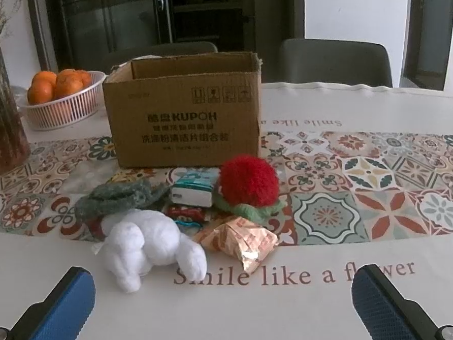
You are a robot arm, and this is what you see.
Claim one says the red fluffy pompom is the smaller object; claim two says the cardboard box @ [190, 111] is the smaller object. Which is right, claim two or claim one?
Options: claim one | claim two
claim one

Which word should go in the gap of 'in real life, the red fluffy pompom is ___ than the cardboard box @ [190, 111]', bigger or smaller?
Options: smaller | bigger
smaller

